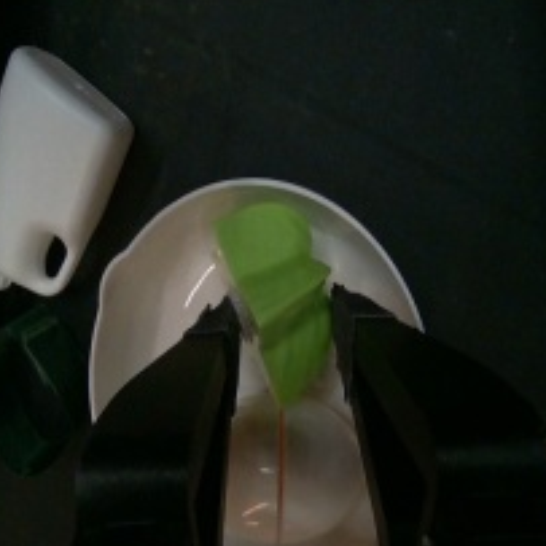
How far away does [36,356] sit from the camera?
0.161 meters

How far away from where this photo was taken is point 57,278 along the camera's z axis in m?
0.159

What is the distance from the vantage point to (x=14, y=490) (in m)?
0.199

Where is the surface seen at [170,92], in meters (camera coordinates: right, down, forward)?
(-0.039, -0.052, 0.159)

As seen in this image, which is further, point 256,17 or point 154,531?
point 256,17

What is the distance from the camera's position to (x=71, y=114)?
0.454 feet

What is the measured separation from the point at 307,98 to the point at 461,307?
8.1 cm

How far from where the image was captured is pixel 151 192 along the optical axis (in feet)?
0.546

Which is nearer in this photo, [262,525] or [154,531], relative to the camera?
[154,531]

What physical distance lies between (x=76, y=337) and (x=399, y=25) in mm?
158

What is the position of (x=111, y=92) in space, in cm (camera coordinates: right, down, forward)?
(-6.3, -5.3, 16.2)

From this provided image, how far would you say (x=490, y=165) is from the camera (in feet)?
0.488

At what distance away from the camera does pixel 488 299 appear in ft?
0.512

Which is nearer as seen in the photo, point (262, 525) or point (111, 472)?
point (111, 472)

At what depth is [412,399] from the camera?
0.082 metres

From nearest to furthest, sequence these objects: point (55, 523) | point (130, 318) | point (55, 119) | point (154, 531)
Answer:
1. point (154, 531)
2. point (55, 119)
3. point (130, 318)
4. point (55, 523)

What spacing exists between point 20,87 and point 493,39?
0.160 metres

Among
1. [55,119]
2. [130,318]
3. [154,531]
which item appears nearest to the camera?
[154,531]

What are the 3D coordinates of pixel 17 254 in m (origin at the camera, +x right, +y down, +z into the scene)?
(-0.094, -0.005, 0.152)

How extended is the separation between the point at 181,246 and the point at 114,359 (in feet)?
0.135

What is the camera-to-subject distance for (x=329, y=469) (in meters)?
0.169

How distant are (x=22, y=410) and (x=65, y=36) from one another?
0.394 feet

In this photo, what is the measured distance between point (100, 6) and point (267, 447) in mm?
144
